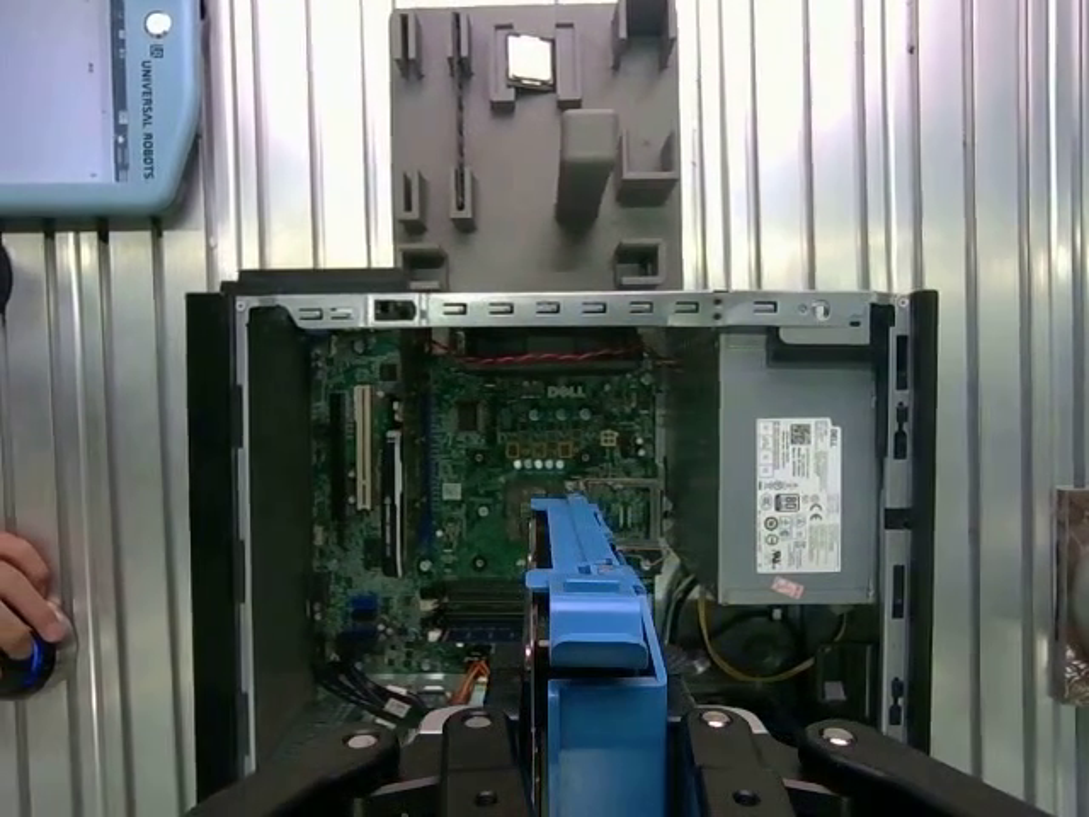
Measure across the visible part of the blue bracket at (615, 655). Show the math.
Real size ≈ 2.1 cm
Edge pixels: (551, 662), (661, 651)
Apparent size = √((661 - 551)² + (662 - 651)²) = 111 px
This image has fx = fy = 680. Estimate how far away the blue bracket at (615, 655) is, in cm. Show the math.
Depth = focal length · real size / apparent size = 680 · 2.1 / 111 = 12.9 cm
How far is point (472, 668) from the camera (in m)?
0.453
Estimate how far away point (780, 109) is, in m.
0.492
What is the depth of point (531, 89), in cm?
48.0
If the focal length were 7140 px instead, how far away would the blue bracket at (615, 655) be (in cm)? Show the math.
Depth = focal length · real size / apparent size = 7140 · 2.1 / 111 = 135.1 cm
